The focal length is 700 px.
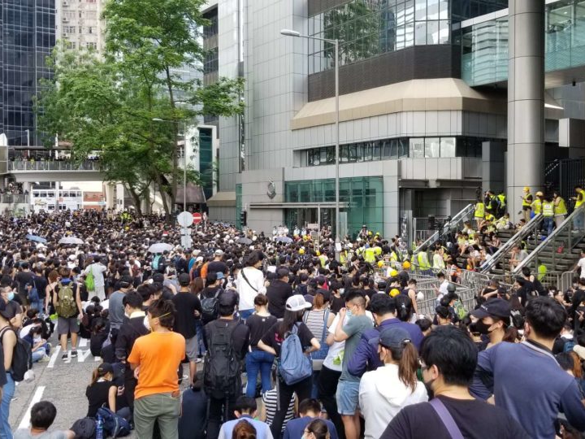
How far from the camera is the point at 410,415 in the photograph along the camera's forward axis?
3.41 metres

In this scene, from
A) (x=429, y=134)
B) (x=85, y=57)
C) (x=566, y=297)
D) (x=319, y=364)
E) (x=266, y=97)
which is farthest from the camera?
(x=85, y=57)

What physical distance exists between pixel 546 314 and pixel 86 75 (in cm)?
4979

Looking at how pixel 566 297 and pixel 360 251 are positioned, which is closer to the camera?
pixel 566 297

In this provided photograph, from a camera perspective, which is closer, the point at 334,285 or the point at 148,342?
the point at 148,342

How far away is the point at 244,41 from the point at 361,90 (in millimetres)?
15676

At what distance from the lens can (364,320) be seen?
23.2ft

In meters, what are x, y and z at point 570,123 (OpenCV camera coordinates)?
(11.08, -3.80, 27.50)

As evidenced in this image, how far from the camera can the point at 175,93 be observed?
253 ft

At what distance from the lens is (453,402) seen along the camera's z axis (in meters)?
3.49

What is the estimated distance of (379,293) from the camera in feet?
22.7

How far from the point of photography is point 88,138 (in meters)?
49.7

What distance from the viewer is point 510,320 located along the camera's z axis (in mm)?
5934

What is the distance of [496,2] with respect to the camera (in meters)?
36.7

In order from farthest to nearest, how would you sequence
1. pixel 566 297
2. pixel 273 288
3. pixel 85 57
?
pixel 85 57, pixel 566 297, pixel 273 288

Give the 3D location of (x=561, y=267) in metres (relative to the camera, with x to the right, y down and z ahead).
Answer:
(8.39, 1.49, 21.58)

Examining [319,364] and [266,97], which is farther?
[266,97]

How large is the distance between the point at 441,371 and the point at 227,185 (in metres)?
55.2

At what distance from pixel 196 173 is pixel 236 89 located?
7.28 meters

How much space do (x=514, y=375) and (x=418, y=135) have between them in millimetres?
32594

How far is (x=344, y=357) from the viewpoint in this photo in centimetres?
727

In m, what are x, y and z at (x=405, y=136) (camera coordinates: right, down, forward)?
(5.93, -4.34, 36.62)

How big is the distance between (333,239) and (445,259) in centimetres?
954
